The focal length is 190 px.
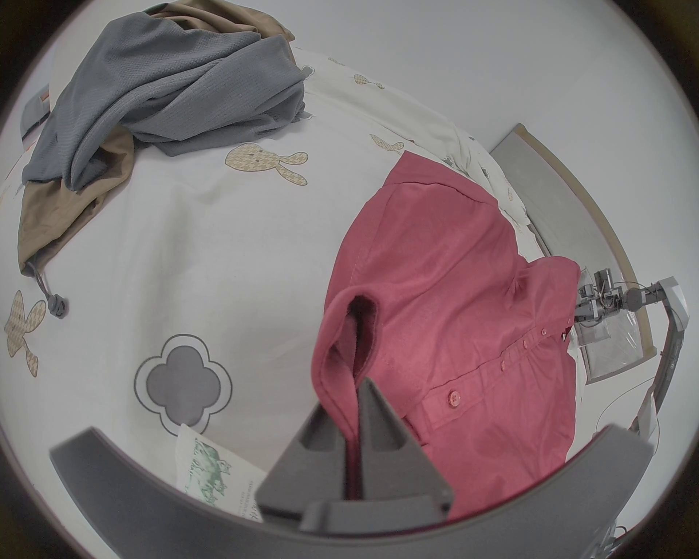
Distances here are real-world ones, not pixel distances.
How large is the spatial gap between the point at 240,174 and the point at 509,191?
77.8 cm

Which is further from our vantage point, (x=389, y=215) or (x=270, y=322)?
(x=389, y=215)

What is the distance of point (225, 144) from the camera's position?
0.436 feet

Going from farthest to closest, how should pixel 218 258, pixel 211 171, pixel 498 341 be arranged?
pixel 498 341
pixel 211 171
pixel 218 258

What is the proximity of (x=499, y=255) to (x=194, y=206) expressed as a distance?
0.312 m

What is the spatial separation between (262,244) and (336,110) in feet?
1.259

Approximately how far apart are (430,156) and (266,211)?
1.545 feet

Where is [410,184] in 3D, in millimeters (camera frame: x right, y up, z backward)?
(56, 88, -155)

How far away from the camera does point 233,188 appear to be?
0.392ft

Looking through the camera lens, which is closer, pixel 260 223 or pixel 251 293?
pixel 251 293

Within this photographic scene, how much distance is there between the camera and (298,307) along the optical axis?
4.21 inches

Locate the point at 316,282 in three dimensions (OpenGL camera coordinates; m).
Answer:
(-0.021, -0.002, -0.119)

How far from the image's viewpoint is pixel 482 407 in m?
0.120

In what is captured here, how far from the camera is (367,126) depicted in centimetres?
31.9

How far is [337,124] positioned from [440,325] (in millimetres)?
336

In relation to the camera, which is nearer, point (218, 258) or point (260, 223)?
point (218, 258)

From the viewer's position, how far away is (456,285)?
0.149 meters

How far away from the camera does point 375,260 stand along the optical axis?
0.118m

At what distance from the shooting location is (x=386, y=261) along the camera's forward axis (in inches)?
4.79

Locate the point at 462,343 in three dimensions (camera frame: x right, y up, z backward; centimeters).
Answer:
(9.7, -5.4, -14.0)

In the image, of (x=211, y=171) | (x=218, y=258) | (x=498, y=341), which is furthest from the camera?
(x=498, y=341)

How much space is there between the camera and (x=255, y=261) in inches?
4.20

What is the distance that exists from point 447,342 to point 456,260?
69mm
